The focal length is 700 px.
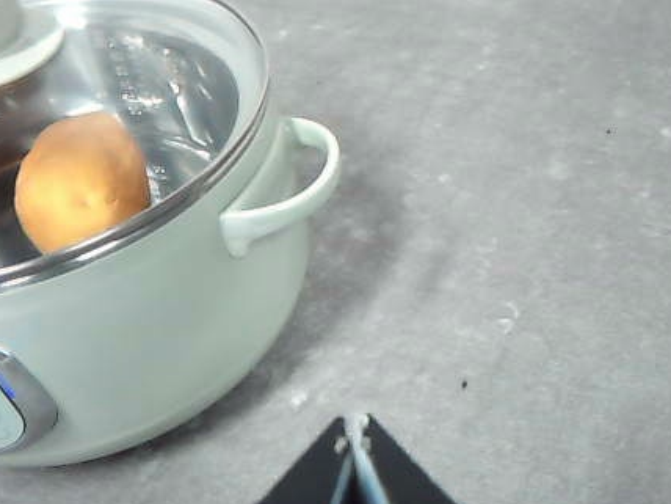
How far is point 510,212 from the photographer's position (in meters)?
0.449

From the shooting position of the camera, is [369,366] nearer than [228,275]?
No

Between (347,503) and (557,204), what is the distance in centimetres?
37.4

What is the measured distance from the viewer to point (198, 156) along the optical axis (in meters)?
0.411

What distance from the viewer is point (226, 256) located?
0.300 metres

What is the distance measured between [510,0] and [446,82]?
0.456 feet

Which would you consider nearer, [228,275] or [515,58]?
[228,275]

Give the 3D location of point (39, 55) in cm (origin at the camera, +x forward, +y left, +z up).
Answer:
(30.3, 12.2, 8.1)

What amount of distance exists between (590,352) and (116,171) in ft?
0.850

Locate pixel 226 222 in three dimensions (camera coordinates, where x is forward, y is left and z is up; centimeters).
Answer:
(28.8, 4.4, 1.2)

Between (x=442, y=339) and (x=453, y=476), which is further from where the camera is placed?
(x=442, y=339)

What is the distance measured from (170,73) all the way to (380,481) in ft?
1.115

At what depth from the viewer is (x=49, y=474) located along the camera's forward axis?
13.72 inches

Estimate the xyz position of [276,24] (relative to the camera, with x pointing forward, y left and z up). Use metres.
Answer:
(0.651, 0.052, 0.203)

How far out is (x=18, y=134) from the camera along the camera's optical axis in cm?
41.6

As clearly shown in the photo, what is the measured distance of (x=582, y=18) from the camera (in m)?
0.608

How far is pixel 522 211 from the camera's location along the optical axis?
17.65 inches

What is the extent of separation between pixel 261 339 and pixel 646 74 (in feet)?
1.236

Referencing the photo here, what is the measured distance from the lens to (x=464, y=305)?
39.8 cm

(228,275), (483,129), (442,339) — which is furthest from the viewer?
(483,129)

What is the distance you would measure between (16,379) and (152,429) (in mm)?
71

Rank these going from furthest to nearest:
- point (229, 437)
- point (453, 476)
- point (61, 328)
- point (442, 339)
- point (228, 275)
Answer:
point (442, 339)
point (229, 437)
point (453, 476)
point (228, 275)
point (61, 328)

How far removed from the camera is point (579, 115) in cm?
51.2
